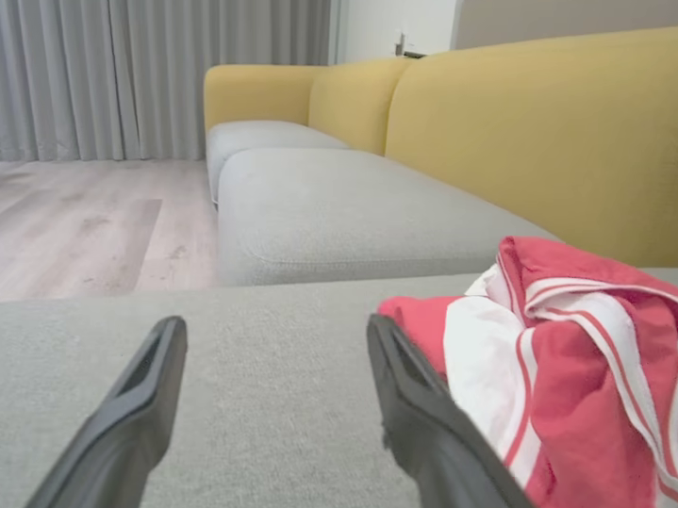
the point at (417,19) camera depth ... 218.2 cm
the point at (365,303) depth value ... 42.0 cm
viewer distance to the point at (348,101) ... 209.9 cm
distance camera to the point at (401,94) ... 163.0 cm
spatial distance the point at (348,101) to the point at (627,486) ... 205.6 cm
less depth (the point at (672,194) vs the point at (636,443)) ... The point at (636,443)
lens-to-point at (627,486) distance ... 19.2 cm
